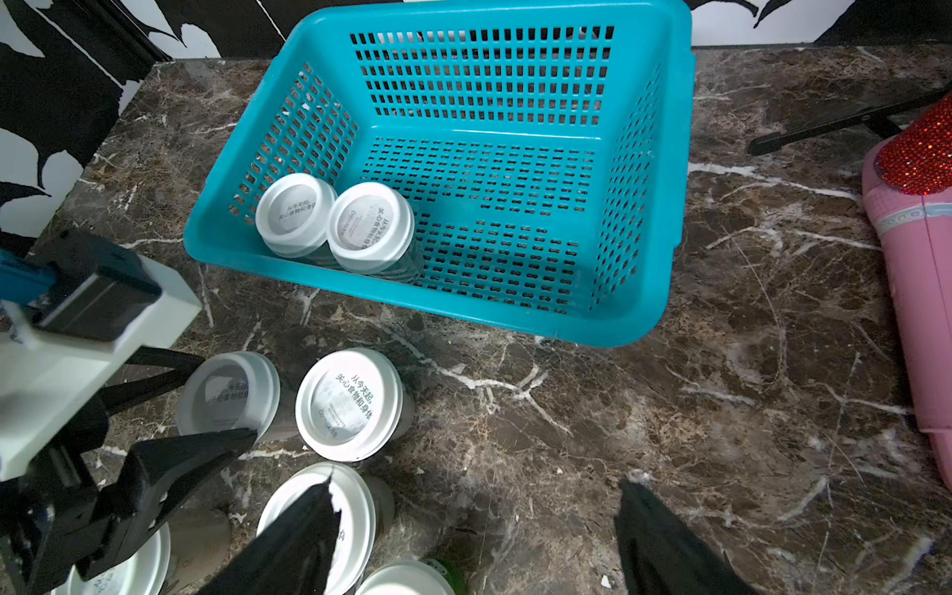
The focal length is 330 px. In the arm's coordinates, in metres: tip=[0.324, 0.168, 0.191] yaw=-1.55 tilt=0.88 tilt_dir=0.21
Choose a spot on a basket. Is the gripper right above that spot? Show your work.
Basket: at (510, 110)
Where the gripper would land: (522, 472)
Error right in the picture ≈ 0.007 m, ignoring height (the point only appears left of the landing spot because of the viewpoint)
Error up in the picture ≈ 0.316 m
Picture right, in the arm's axes = (cos(yaw), sin(yaw)) = (cos(-1.55), sin(-1.55)) = (0.021, -1.000)
Picture up, in the arm's axes = (-sin(yaw), cos(yaw)) = (1.000, 0.021)
Move = error right × picture right + error up × picture up = 0.007 × (0.021, -1.000) + 0.316 × (1.000, 0.021) = (0.316, 0.000) m
New position = tip + move = (0.324, 0.168) + (0.316, 0.000) = (0.640, 0.168) m
Distance to move = √(0.316² + 0.000²) = 0.316 m
Lined up (within 0.02 m)? 0.316 ≥ 0.02, so no
